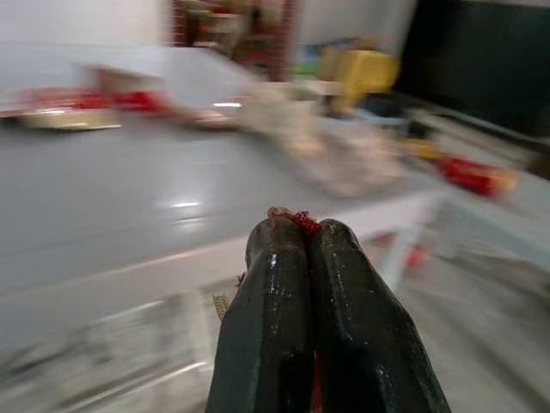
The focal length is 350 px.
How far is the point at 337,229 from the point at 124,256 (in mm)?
218

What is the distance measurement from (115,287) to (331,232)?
21.3 cm

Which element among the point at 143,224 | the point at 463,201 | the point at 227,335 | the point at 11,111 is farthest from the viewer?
the point at 463,201

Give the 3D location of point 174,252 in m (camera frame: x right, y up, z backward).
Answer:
(-0.081, -0.036, -0.271)

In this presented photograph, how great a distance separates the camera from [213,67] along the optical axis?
883 millimetres

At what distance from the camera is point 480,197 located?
1020 mm

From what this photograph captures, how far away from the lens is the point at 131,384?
2.871ft

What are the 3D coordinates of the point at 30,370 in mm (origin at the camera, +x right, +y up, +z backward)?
(-626, -416, -880)

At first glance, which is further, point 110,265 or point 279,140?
point 279,140

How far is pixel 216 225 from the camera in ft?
1.003

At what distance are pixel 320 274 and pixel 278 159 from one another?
14.81 inches

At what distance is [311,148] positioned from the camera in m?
0.434

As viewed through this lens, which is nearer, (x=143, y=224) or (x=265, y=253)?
(x=265, y=253)

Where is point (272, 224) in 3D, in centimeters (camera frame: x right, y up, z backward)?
(-0.1, -0.5, -9.0)

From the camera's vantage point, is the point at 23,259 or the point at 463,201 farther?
the point at 463,201

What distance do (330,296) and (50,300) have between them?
0.229 metres

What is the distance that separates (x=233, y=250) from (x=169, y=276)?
0.178 ft

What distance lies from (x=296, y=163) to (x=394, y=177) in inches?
4.79

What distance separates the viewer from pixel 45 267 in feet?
0.788

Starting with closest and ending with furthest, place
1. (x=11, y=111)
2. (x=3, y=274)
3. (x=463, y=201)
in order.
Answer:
(x=3, y=274)
(x=11, y=111)
(x=463, y=201)

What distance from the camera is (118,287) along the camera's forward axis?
247 millimetres

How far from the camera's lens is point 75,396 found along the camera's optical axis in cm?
83.6

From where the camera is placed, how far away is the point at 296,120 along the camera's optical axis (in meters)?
0.415
